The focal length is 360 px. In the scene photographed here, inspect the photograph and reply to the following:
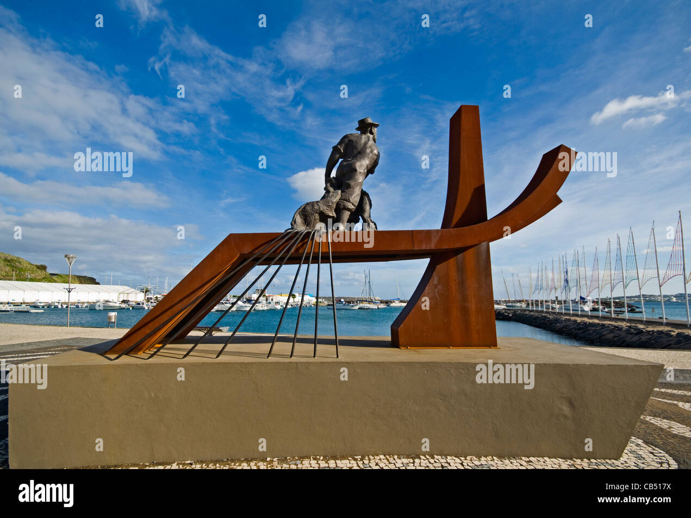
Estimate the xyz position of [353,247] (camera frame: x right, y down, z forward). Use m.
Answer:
(0.15, -0.21, 6.54)

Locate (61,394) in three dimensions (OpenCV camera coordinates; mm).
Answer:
(-3921, 1868, 4937)

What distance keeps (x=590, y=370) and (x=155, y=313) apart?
6.85 metres

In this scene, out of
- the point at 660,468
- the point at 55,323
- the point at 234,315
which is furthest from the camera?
the point at 234,315

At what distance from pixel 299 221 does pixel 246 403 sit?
3.52m

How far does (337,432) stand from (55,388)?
396 centimetres

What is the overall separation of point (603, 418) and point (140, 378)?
6.64 meters

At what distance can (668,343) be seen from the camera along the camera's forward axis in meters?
21.7

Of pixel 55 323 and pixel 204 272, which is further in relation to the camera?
pixel 55 323

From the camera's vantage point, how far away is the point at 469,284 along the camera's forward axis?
6521 mm

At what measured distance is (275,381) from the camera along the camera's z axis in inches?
201

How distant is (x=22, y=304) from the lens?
241ft

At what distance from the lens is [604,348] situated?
16.6 metres

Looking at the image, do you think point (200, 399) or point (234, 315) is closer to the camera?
point (200, 399)

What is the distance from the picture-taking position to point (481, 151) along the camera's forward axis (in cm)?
706

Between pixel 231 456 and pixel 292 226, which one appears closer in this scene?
pixel 231 456

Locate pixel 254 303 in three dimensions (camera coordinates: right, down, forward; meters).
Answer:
(-1.53, 0.74, 6.00)

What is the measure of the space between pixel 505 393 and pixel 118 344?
6152 mm

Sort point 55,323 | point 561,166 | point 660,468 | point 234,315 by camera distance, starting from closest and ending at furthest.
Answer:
point 660,468 < point 561,166 < point 55,323 < point 234,315

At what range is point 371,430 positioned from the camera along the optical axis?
5.15 metres

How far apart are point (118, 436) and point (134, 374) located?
0.87m

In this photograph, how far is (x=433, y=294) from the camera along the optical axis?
6465 mm

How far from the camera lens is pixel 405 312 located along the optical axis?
688 cm
